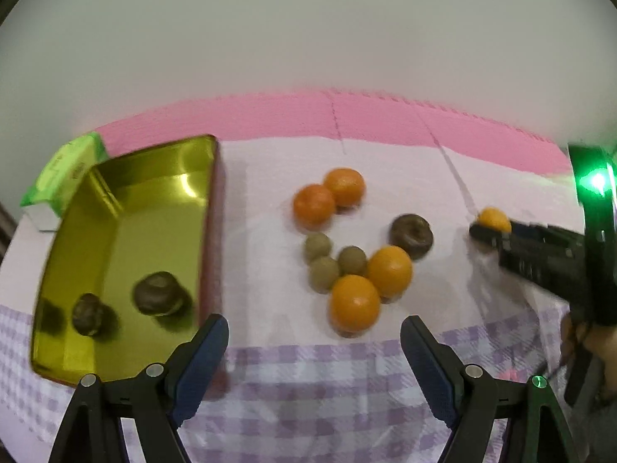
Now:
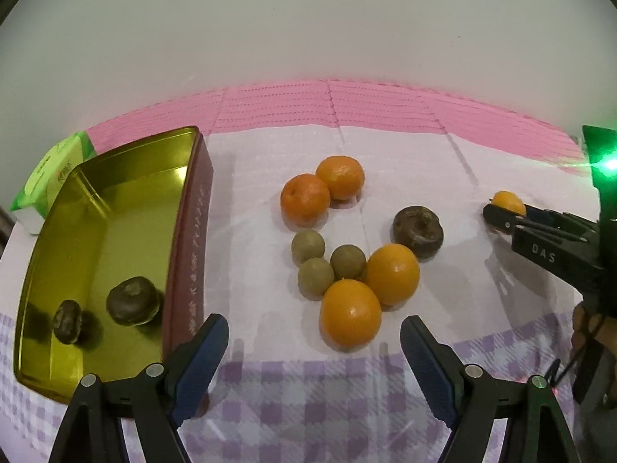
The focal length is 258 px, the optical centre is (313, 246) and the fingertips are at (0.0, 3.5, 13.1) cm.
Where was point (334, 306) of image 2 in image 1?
[340, 297]
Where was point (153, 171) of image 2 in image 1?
[169, 175]
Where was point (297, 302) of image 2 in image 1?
[308, 295]
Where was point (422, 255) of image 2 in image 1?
[415, 256]
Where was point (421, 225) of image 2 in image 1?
[415, 231]
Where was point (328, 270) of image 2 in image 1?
[334, 267]
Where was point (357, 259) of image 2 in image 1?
[359, 259]
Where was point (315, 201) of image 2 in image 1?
[323, 207]
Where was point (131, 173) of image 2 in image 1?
[147, 176]
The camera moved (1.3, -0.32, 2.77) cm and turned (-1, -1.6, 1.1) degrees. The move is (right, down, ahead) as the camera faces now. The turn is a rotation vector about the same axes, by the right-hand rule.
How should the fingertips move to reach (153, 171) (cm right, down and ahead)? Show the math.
In image 1: (169, 175)
Lens distortion: too large to triangulate
Depth by eye ≈ 24.1 cm
Right of the camera ≈ -18.0 cm
Down from the camera ≈ -8.4 cm
Offset = (right, down, depth) − fingertips = (-18.0, -8.4, 24.1) − (0.0, 3.5, 13.1) = (-18.0, -11.9, 11.0) cm
Between the fingers? no
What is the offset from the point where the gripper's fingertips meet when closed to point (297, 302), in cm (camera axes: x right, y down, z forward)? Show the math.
In image 1: (308, 295)
Lens distortion: small
Corrected for the turn = (308, 295) rotated by (1, 1.6, -1.1) degrees = (316, 290)
Parallax in x = 316 − 297 = 19 px
Pixels from centre = 316 − 313 = 3 px
Depth = (focal length × move right − pixels from centre × move ahead) / parallax = (258 × 1.3 − 3 × 2.77) / 19 = (335.4 − 8.31) / 19 = 327.09 / 19 = 17.2 cm
Right of the camera = (x − centre x) × depth / focal length = (297 − 313) × 17.2 / 258 = -1.1 cm
Down from the camera = (y − centre y) × depth / focal length = (302 − 246) × 17.2 / 258 = 3.7 cm
Offset = (right, down, depth) − fingertips = (-1.1, 3.7, 17.2) − (0.0, 3.5, 13.1) = (-1.1, 0.2, 4.1) cm
Between the fingers? no
